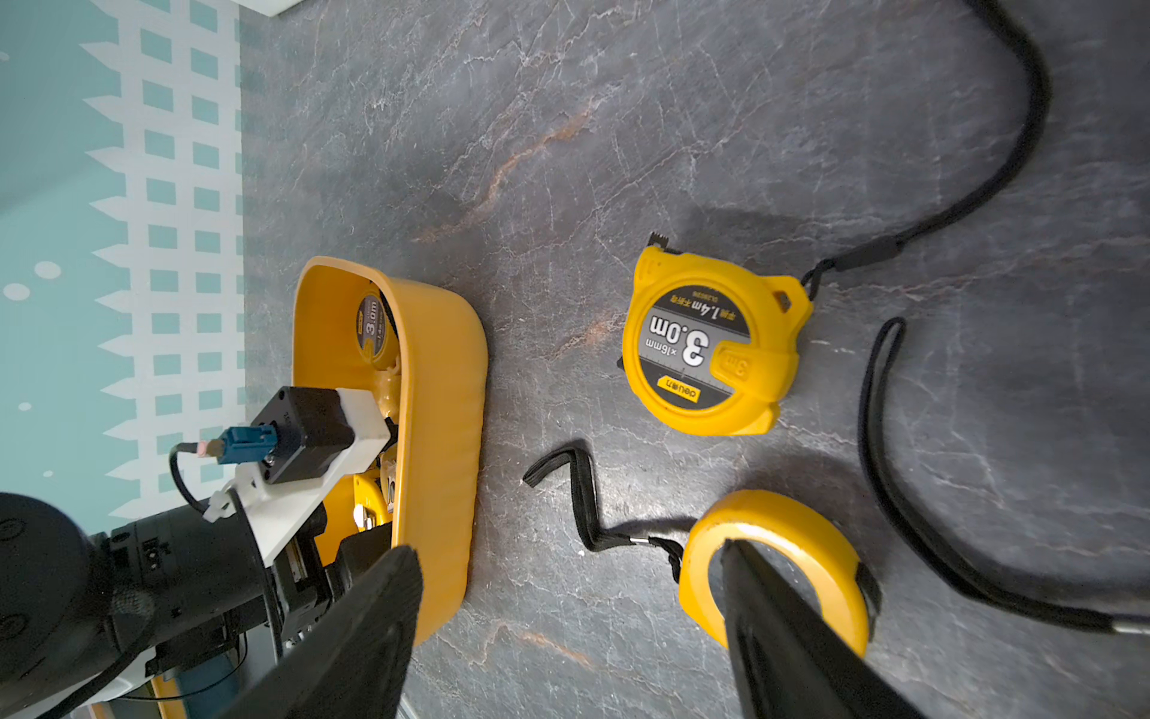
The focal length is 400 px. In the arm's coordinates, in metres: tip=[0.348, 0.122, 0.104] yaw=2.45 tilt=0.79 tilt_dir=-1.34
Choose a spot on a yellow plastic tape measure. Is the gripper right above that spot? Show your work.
Yellow plastic tape measure: pixel (716, 320)
Spot straight below the gripper: (713, 471)
Error right in the image ≈ 0.013 m
Error up in the image ≈ 0.058 m
Image right, in the arm's axes = (cos(yaw), sin(yaw)) = (cos(2.45), sin(2.45)) = (-0.770, 0.638)
Image up, in the arm's axes = (-sin(yaw), cos(yaw)) = (-0.638, -0.770)
Move = error right * image right + error up * image up = 0.013 * (-0.770, 0.638) + 0.058 * (-0.638, -0.770) = (-0.047, -0.036) m
Goal = tip + move = (0.348, 0.122) + (-0.047, -0.036) = (0.301, 0.086) m
Distance to move = sqrt((-0.047)^2 + (-0.036)^2) = 0.059 m
Lined up (within 0.02 m)? 0.059 >= 0.02, so no
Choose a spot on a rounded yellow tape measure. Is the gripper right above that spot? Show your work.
Rounded yellow tape measure: pixel (756, 515)
Spot straight below the gripper: (713, 471)
Error right in the image ≈ 0.024 m
Error up in the image ≈ -0.004 m
Image right, in the arm's axes = (cos(yaw), sin(yaw)) = (cos(2.45), sin(2.45)) = (-0.770, 0.638)
Image up, in the arm's axes = (-sin(yaw), cos(yaw)) = (-0.638, -0.770)
Move = error right * image right + error up * image up = 0.024 * (-0.770, 0.638) + (-0.004) * (-0.638, -0.770) = (-0.016, 0.018) m
Goal = tip + move = (0.348, 0.122) + (-0.016, 0.018) = (0.332, 0.140) m
Distance to move = sqrt((-0.016)^2 + 0.018^2) = 0.024 m
Lined up (within 0.02 m)? 0.024 >= 0.02, so no
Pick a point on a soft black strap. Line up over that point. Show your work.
Soft black strap: pixel (572, 455)
Spot straight below the gripper: (713, 471)
Error right in the image ≈ -0.072 m
Error up in the image ≈ -0.005 m, ignoring height (the point only appears above the landing spot because of the viewpoint)
Image right, in the arm's axes = (cos(yaw), sin(yaw)) = (cos(2.45), sin(2.45)) = (-0.770, 0.638)
Image up, in the arm's axes = (-sin(yaw), cos(yaw)) = (-0.638, -0.770)
Move = error right * image right + error up * image up = -0.072 * (-0.770, 0.638) + (-0.005) * (-0.638, -0.770) = (0.059, -0.042) m
Goal = tip + move = (0.348, 0.122) + (0.059, -0.042) = (0.407, 0.080) m
Distance to move = sqrt(0.059^2 + (-0.042)^2) = 0.072 m
Lined up already (within 0.02 m)? 0.072 >= 0.02, so no
